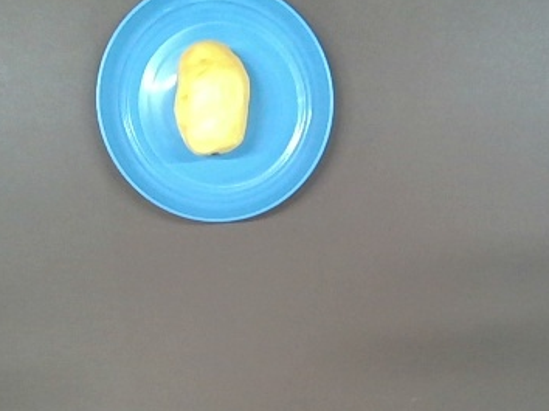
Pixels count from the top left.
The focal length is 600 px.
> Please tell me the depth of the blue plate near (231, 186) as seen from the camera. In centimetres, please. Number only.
53
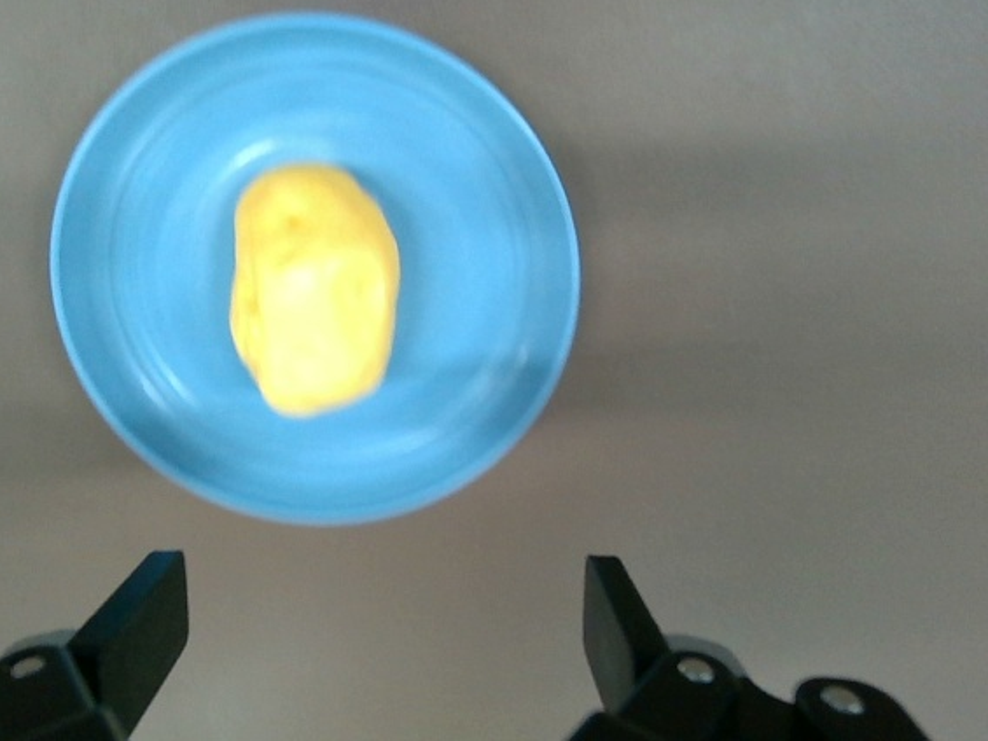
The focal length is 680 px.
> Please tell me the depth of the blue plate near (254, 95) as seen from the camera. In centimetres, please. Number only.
25
